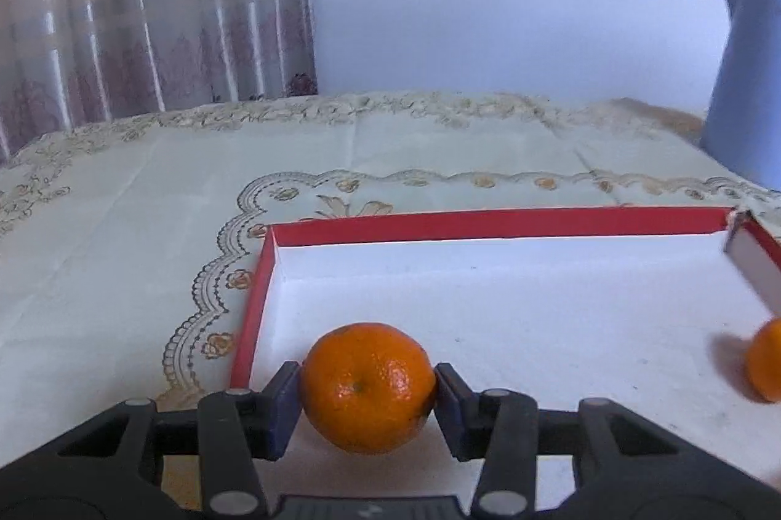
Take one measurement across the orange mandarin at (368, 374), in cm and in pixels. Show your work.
True size ~ 4.1 cm
Endpoints: (368, 323), (368, 455)
Size in the image = 455 - 323 = 132 px
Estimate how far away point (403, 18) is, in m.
1.04
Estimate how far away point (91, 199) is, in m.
0.35
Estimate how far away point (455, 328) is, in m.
0.22
